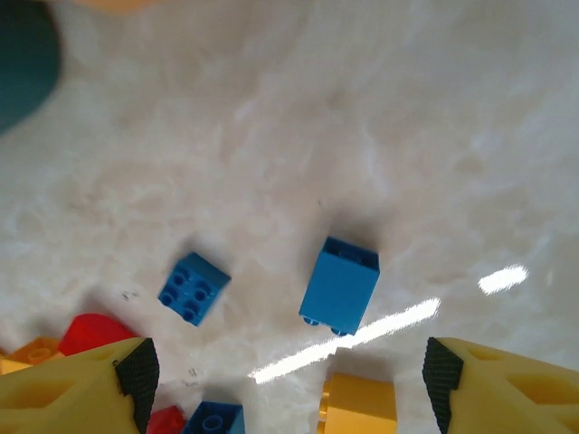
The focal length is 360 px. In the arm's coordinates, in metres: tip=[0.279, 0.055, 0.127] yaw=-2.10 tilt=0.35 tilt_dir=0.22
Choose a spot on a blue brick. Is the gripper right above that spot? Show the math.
Blue brick: at (339, 284)
Spot straight below the gripper: (333, 256)
Gap right in the picture ≈ 0.004 m
Gap up in the picture ≈ -0.015 m
Picture right, in the arm's axes = (cos(yaw), sin(yaw)) = (cos(-2.10), sin(-2.10)) = (-0.505, -0.863)
Picture up, in the arm's axes = (-sin(yaw), cos(yaw)) = (0.863, -0.505)
Move = gap right × picture right + gap up × picture up = 0.004 × (-0.505, -0.863) + (-0.015) × (0.863, -0.505) = (-0.015, 0.004) m
New position = tip + move = (0.279, 0.055) + (-0.015, 0.004) = (0.264, 0.059) m
Distance to move = √((-0.015)² + 0.004²) = 0.016 m
Lined up (within 0.02 m)? 0.016 < 0.02, so yes
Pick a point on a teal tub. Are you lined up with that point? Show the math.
Teal tub: at (23, 63)
Spot straight below the gripper: (333, 256)
Gap right in the picture ≈ -0.171 m
Gap up in the picture ≈ 0.100 m
Picture right, in the arm's axes = (cos(yaw), sin(yaw)) = (cos(-2.10), sin(-2.10)) = (-0.505, -0.863)
Picture up, in the arm's axes = (-sin(yaw), cos(yaw)) = (0.863, -0.505)
Move = gap right × picture right + gap up × picture up = -0.171 × (-0.505, -0.863) + 0.100 × (0.863, -0.505) = (0.173, 0.097) m
New position = tip + move = (0.279, 0.055) + (0.173, 0.097) = (0.452, 0.152) m
Distance to move = √(0.173² + 0.097²) = 0.198 m
Lined up (within 0.02 m)? 0.198 ≥ 0.02, so no
